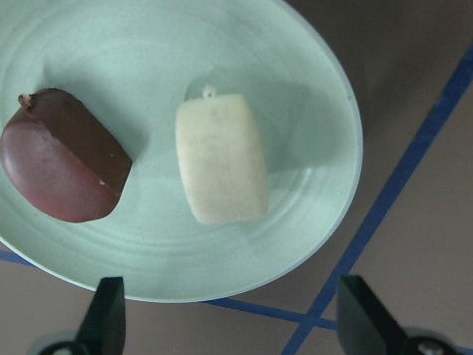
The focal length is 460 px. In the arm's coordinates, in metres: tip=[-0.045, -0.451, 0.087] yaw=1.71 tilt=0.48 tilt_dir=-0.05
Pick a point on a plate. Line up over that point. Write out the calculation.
Plate: pixel (125, 27)
Spot straight below the gripper: (232, 200)
Offset right in the picture ~ -0.050 m
Offset up in the picture ~ 0.064 m
Picture right, in the arm's axes = (cos(yaw), sin(yaw)) = (cos(1.71), sin(1.71)) = (-0.139, 0.990)
Picture up, in the arm's axes = (-sin(yaw), cos(yaw)) = (-0.990, -0.139)
Move = offset right * picture right + offset up * picture up = -0.050 * (-0.139, 0.990) + 0.064 * (-0.990, -0.139) = (-0.056, -0.058) m
Target = tip + move = (-0.045, -0.451) + (-0.056, -0.058) = (-0.101, -0.509) m
Distance to move = sqrt((-0.056)**2 + (-0.058)**2) = 0.081 m
Lined up before the move (within 0.02 m)? 0.081 >= 0.02, so no
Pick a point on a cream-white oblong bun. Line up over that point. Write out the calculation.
Cream-white oblong bun: pixel (221, 152)
Spot straight below the gripper: (232, 200)
Offset right in the picture ~ -0.005 m
Offset up in the picture ~ 0.022 m
Picture right, in the arm's axes = (cos(yaw), sin(yaw)) = (cos(1.71), sin(1.71)) = (-0.139, 0.990)
Picture up, in the arm's axes = (-sin(yaw), cos(yaw)) = (-0.990, -0.139)
Move = offset right * picture right + offset up * picture up = -0.005 * (-0.139, 0.990) + 0.022 * (-0.990, -0.139) = (-0.021, -0.008) m
Target = tip + move = (-0.045, -0.451) + (-0.021, -0.008) = (-0.066, -0.459) m
Distance to move = sqrt((-0.021)**2 + (-0.008)**2) = 0.022 m
Lined up before the move (within 0.02 m)? 0.022 >= 0.02, so no
